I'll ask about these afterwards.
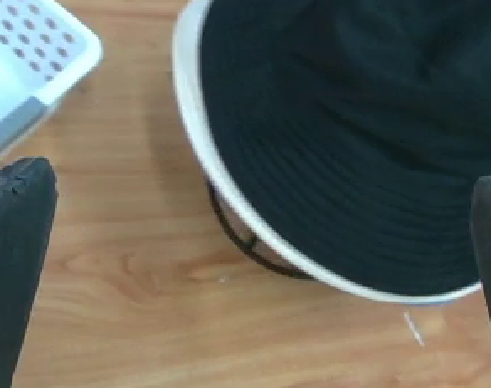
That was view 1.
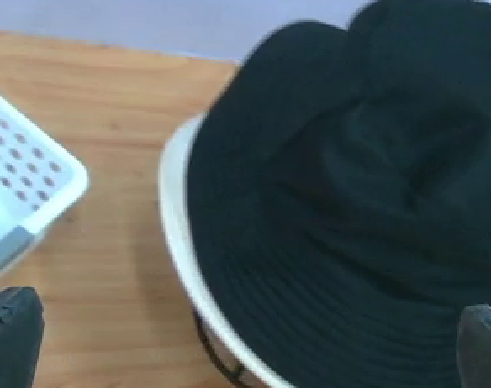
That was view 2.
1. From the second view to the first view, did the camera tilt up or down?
down
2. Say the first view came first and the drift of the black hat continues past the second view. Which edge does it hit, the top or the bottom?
the bottom
